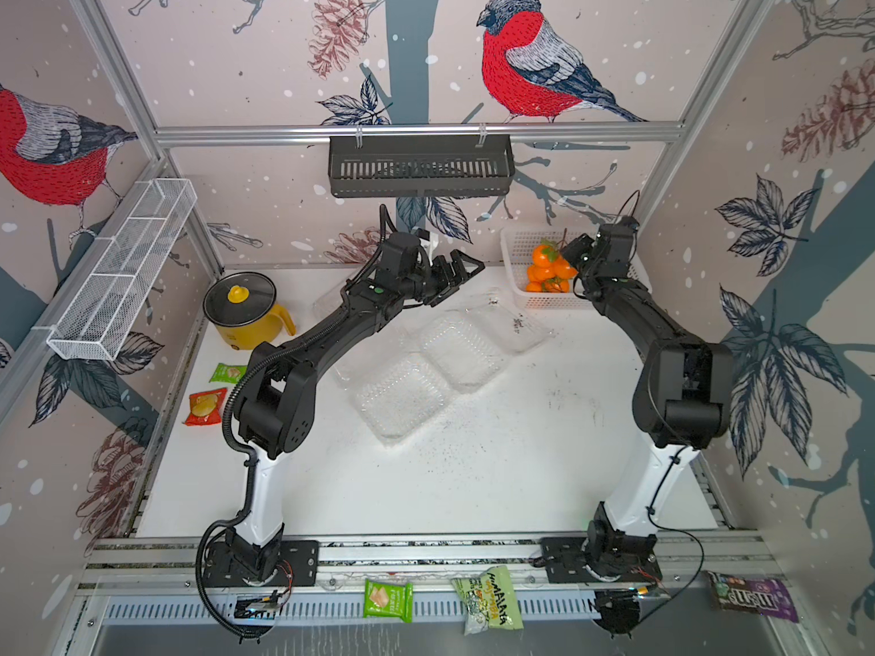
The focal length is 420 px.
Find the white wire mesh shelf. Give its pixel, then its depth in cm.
(91, 331), 70.1 cm
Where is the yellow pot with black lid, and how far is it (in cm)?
(245, 312), 105.0 cm
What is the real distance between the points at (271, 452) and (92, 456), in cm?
47.4
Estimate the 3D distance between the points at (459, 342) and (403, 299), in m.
0.386
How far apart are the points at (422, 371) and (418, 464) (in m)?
0.218
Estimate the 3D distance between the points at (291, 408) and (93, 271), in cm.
48.3
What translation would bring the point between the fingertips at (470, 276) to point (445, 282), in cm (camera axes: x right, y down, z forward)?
-6.3, 1.5, -8.7
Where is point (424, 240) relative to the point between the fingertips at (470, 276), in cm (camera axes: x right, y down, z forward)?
-9.8, -7.1, -2.5
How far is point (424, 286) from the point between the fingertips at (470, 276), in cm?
13.7
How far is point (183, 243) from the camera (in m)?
1.139
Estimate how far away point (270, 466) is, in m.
0.561
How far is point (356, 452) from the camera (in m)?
0.889
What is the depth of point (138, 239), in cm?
85.5
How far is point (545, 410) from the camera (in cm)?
94.1
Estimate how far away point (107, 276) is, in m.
0.763
